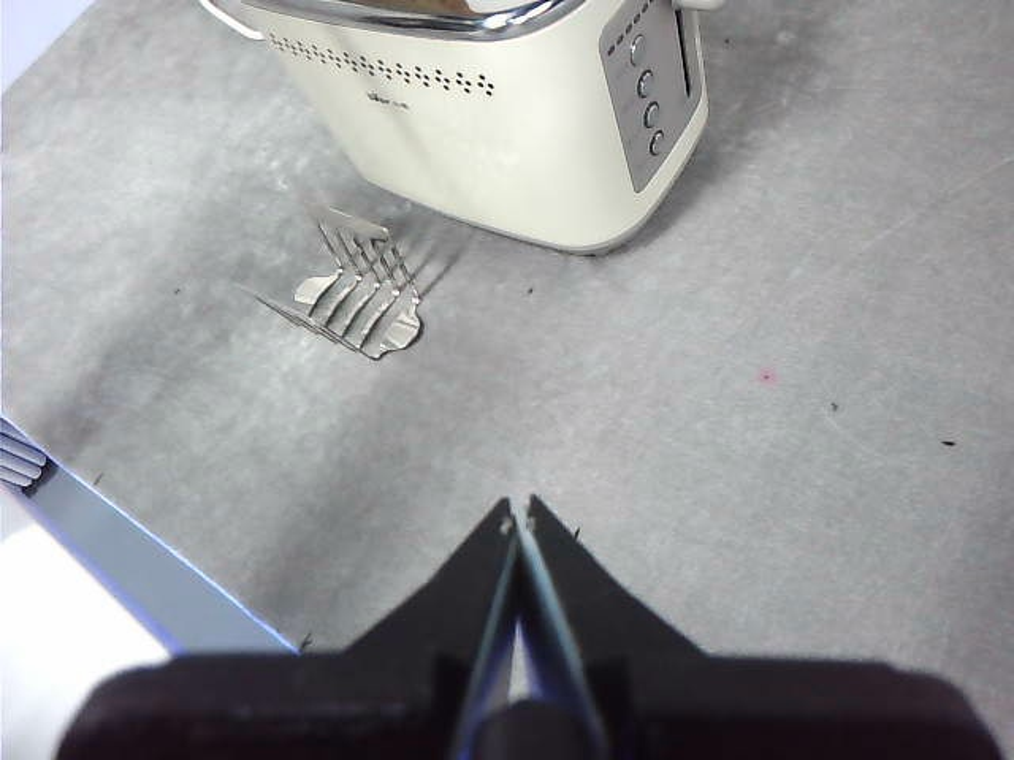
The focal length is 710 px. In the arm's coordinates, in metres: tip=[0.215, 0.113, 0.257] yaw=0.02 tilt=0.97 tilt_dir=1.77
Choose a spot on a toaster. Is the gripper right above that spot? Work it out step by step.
Toaster: at (544, 119)
Where the gripper would land: (655, 730)
Gap right in the picture ≈ -0.017 m
Gap up in the picture ≈ 0.256 m
Picture right, in the arm's axes = (cos(yaw), sin(yaw)) = (cos(0.02), sin(0.02)) = (1.000, 0.020)
Picture up, in the arm's axes = (-sin(yaw), cos(yaw)) = (-0.020, 1.000)
Move = gap right × picture right + gap up × picture up = -0.017 × (1.000, 0.020) + 0.256 × (-0.020, 1.000) = (-0.022, 0.256) m
New position = tip + move = (0.215, 0.113) + (-0.022, 0.256) = (0.193, 0.369) m
Length of the move = √((-0.022)² + 0.256²) = 0.257 m
Lined up (within 0.02 m)? 0.257 ≥ 0.02, so no
